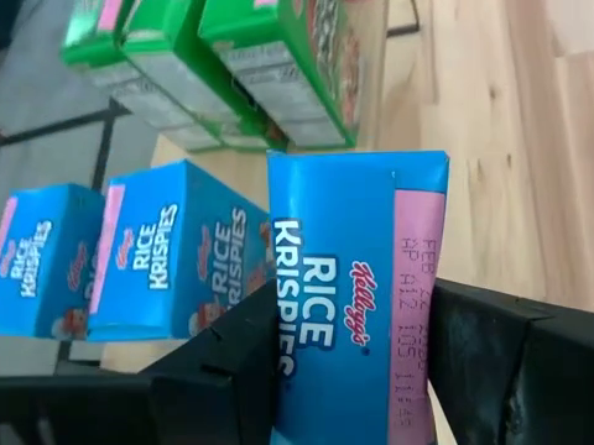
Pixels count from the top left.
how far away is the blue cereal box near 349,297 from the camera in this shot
About 0.09 meters.
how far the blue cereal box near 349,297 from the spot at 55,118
About 2.62 meters.
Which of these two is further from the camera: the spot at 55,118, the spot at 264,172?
The spot at 55,118.
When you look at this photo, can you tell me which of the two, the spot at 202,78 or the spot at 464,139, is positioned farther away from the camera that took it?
The spot at 464,139.
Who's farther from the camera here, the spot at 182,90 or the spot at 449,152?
The spot at 449,152.
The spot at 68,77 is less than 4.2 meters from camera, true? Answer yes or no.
Yes.
